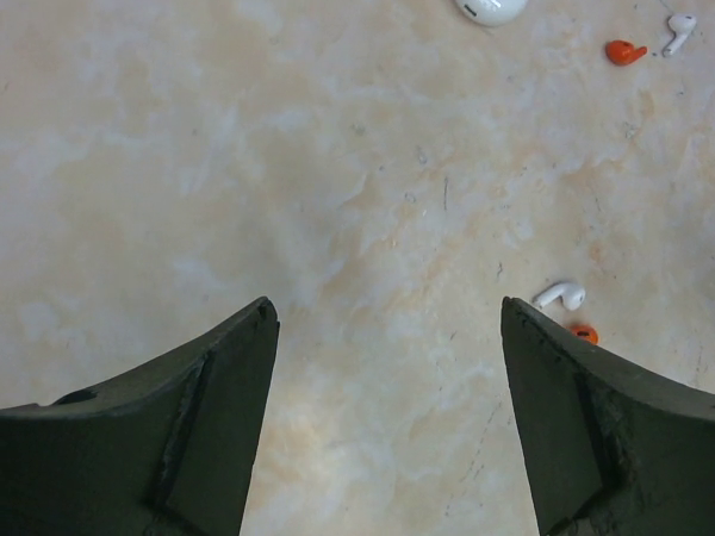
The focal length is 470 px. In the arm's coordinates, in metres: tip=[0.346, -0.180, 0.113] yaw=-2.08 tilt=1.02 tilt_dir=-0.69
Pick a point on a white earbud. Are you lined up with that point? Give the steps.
White earbud: at (570, 292)
Going straight down, the gripper lands at: (340, 309)
Offset right in the image: about 0.140 m
Offset up in the image: about 0.010 m
Image right, in the arm's axes = (cos(yaw), sin(yaw)) = (cos(-2.08), sin(-2.08)) = (-0.487, -0.873)
Image up, in the arm's axes = (-sin(yaw), cos(yaw)) = (0.873, -0.487)
Move = offset right * image right + offset up * image up = 0.140 * (-0.487, -0.873) + 0.010 * (0.873, -0.487) = (-0.059, -0.127) m
New position = tip + move = (0.346, -0.180) + (-0.059, -0.127) = (0.287, -0.307) m
Length of the move = sqrt((-0.059)^2 + (-0.127)^2) = 0.140 m
Lined up (within 0.02 m)? 0.140 >= 0.02, so no
